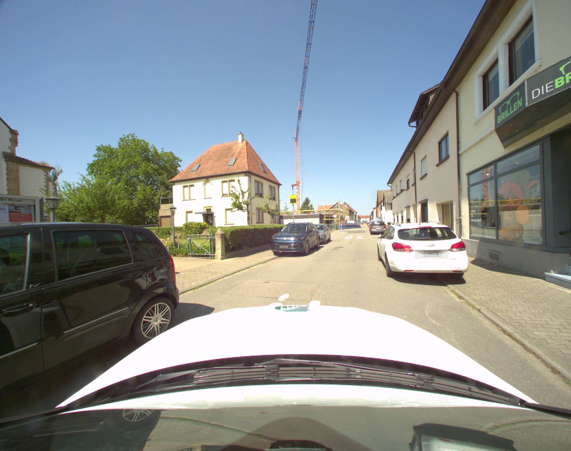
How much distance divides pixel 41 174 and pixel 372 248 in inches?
1482

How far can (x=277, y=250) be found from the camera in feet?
34.7

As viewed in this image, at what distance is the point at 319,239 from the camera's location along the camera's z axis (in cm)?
1374

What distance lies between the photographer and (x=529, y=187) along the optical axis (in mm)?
5600

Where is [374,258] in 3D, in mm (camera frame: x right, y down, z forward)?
(3697, 1461, 9262)

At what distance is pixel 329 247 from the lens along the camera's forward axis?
1374cm

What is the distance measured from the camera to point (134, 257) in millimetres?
2780

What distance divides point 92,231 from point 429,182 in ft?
51.6

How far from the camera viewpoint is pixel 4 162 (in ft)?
74.8

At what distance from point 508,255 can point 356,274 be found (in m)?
4.25

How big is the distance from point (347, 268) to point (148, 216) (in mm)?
40505

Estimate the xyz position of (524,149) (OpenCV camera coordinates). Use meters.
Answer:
(5.93, -1.87, 5.40)

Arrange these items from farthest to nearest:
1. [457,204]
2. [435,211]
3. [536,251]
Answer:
[435,211] > [457,204] > [536,251]

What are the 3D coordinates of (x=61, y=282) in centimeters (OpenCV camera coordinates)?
(-219, 56, 205)

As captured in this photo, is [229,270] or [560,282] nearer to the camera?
[560,282]

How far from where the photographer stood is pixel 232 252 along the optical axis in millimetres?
10005

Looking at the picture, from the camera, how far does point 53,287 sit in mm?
1995

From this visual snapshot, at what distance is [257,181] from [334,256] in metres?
20.0

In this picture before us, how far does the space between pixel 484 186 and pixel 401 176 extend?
656 inches

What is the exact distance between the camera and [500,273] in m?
5.76

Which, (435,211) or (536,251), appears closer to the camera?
(536,251)

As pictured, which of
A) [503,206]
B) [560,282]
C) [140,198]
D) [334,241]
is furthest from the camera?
[140,198]
